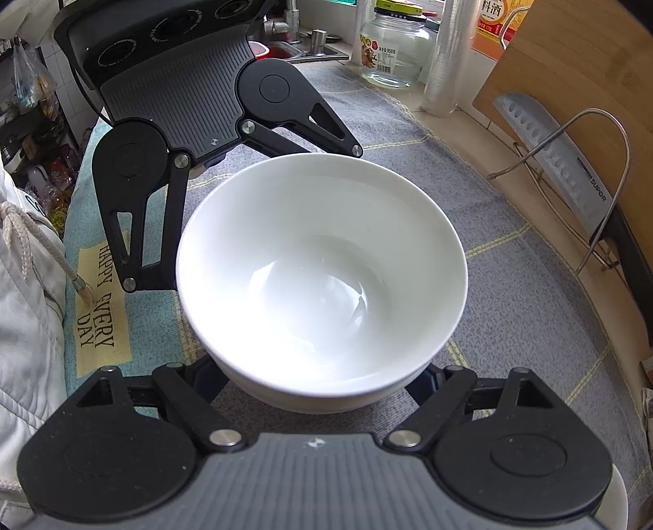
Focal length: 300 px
> What is the distance between the camera and the teal mat @ (98, 302)? I need it in m.
0.186 m
> Camera distance of the cleaver @ (559, 163)? I need it in m.
0.203 m
> Between the spot at (107, 295) and the cleaver @ (559, 163), what's the distance? I need it in m.
0.408 m
> Depth of the spot at (165, 268) from the viewer? I need it in m.
0.140 m
